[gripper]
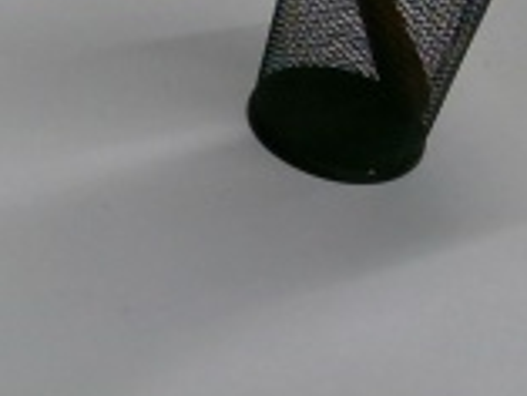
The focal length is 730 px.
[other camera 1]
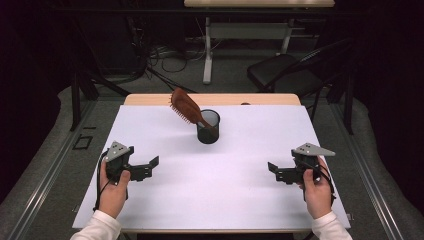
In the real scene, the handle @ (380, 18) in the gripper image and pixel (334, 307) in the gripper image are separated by eleven centimetres, point to point.
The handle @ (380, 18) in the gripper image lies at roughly twenty-eight centimetres from the camera.
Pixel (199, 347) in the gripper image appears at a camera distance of twenty-four centimetres.
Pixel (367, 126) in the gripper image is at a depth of thirty-one centimetres.
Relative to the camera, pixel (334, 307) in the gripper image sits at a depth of twenty-seven centimetres.
